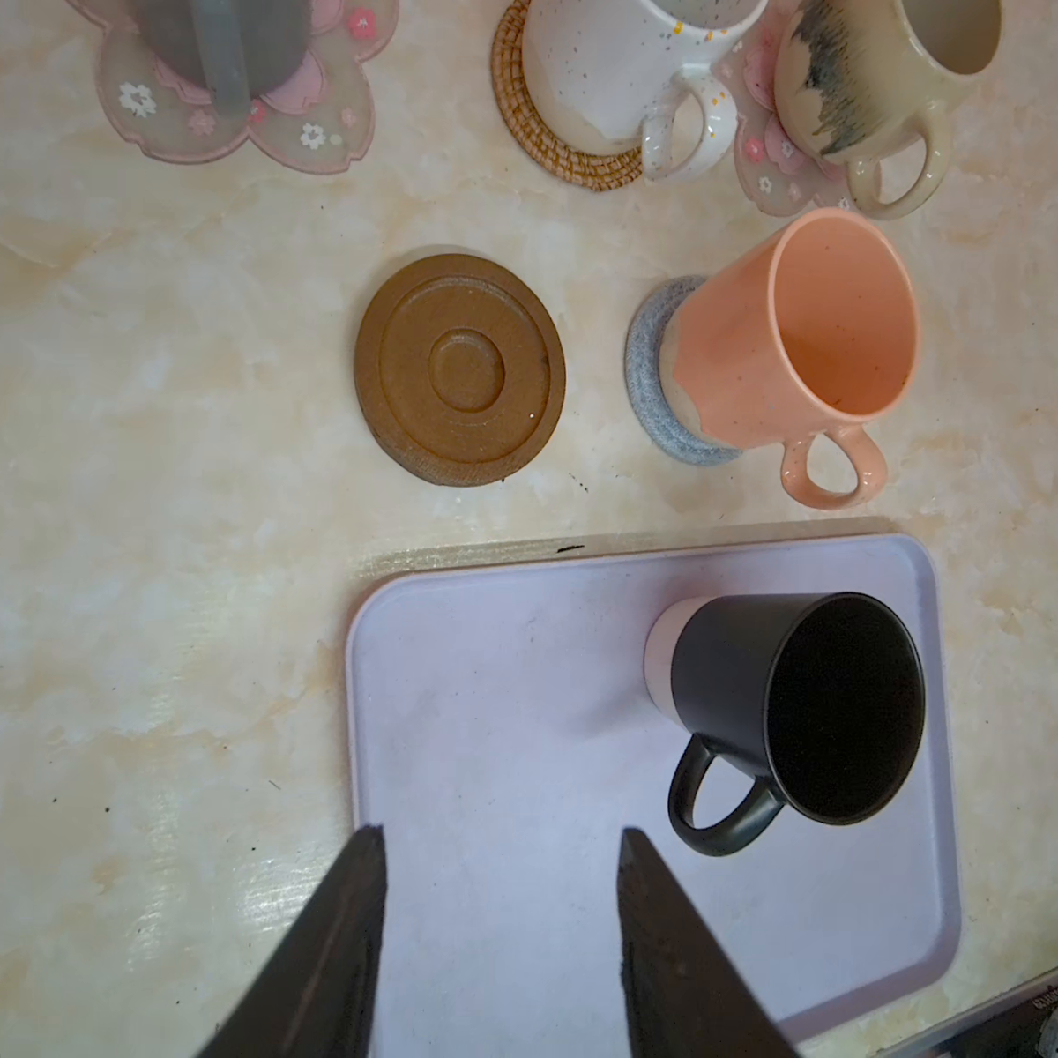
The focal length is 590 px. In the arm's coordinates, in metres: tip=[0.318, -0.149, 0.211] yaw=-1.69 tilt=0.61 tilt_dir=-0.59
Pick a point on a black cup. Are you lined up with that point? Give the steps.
Black cup: at (795, 704)
Going straight down, the gripper lands at: (367, 663)
Offset right in the image ≈ 0.211 m
Offset up in the image ≈ -0.025 m
Image right, in the arm's axes = (cos(yaw), sin(yaw)) = (cos(-1.69), sin(-1.69)) = (-0.119, -0.993)
Image up, in the arm's axes = (-sin(yaw), cos(yaw)) = (0.993, -0.119)
Move = offset right · image right + offset up · image up = 0.211 · (-0.119, -0.993) + (-0.025) · (0.993, -0.119) = (-0.050, -0.207) m
Goal = tip + move = (0.318, -0.149) + (-0.050, -0.207) = (0.268, -0.356) m
Distance to move = √((-0.050)² + (-0.207)²) = 0.213 m
Lined up (within 0.02 m)? 0.213 ≥ 0.02, so no
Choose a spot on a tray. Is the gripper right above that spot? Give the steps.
Tray: at (490, 697)
Going straight down, the gripper lands at: (367, 663)
Offset right in the image ≈ 0.062 m
Offset up in the image ≈ -0.020 m
Image right, in the arm's axes = (cos(yaw), sin(yaw)) = (cos(-1.69), sin(-1.69)) = (-0.119, -0.993)
Image up, in the arm's axes = (-sin(yaw), cos(yaw)) = (0.993, -0.119)
Move = offset right · image right + offset up · image up = 0.062 · (-0.119, -0.993) + (-0.020) · (0.993, -0.119) = (-0.027, -0.059) m
Goal = tip + move = (0.318, -0.149) + (-0.027, -0.059) = (0.291, -0.208) m
Distance to move = √((-0.027)² + (-0.059)²) = 0.065 m
Lined up (within 0.02 m)? 0.065 ≥ 0.02, so no
